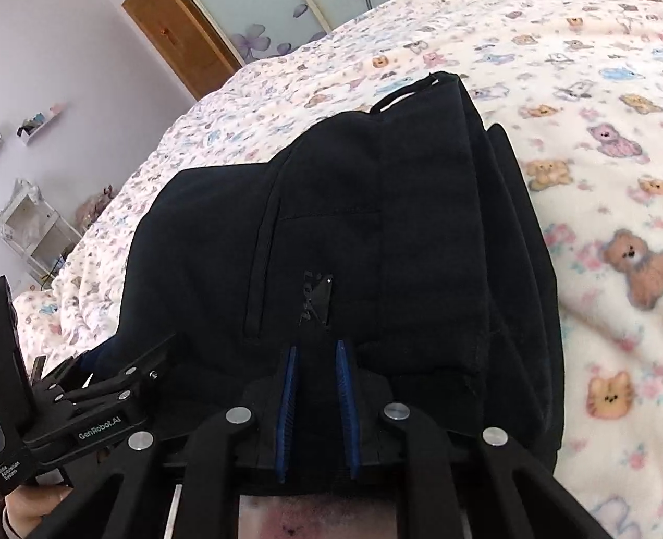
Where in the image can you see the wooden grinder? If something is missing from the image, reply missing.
missing

Give a pixel on the pants, and its distance along the optical axis in millimeters. If something is missing from the image, reply missing.
(370, 225), 133 mm

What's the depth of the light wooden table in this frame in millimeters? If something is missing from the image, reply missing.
missing

How far is the point at (270, 505) to the point at (322, 327) in millimeters?
78 mm

distance from the logo tag located at (318, 298) to the point at (302, 225) in millimeters? If something is missing from the image, reply missing.
38 mm

